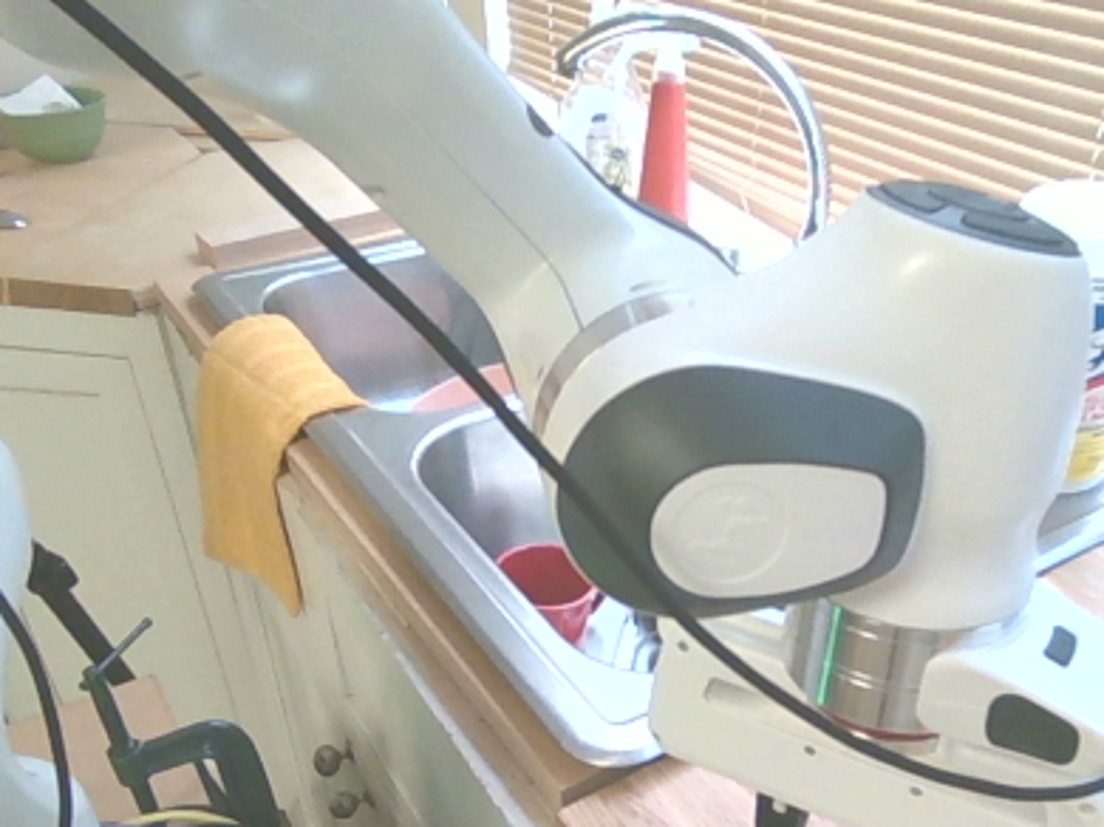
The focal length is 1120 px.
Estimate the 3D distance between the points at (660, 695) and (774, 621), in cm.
6.4
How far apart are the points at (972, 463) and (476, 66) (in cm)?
20.0
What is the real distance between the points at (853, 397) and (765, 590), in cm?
6.2
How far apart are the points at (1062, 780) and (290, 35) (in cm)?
33.3
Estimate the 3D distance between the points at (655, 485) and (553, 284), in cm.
11.8
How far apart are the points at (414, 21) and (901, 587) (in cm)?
23.2
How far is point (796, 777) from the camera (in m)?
0.463
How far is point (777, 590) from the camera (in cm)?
33.5
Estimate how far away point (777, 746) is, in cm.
46.1
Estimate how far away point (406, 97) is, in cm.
35.2
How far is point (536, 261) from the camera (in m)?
0.399
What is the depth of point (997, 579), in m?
0.371
